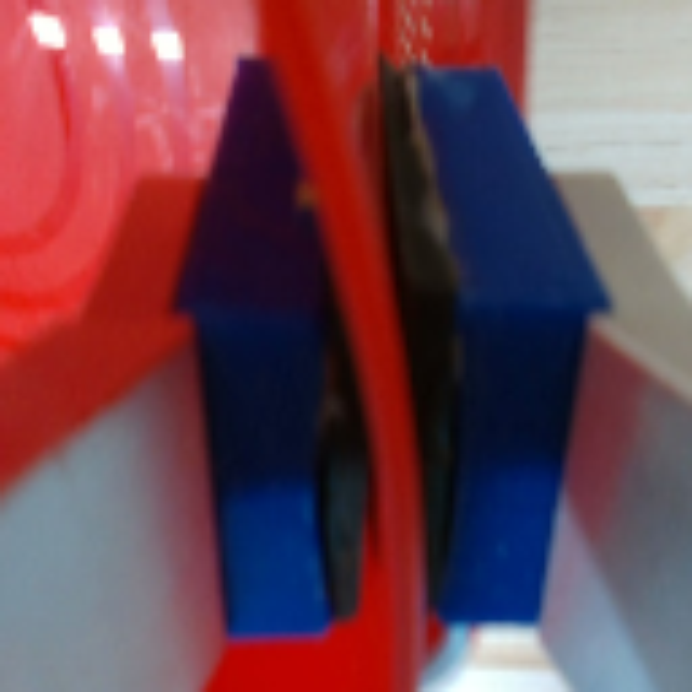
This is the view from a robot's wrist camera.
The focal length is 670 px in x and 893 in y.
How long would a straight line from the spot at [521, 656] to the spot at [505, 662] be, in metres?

0.009 m

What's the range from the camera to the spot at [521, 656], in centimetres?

34.1 cm

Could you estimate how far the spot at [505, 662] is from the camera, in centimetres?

33.9 cm

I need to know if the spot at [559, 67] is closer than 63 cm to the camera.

Yep

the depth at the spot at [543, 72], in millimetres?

293 mm

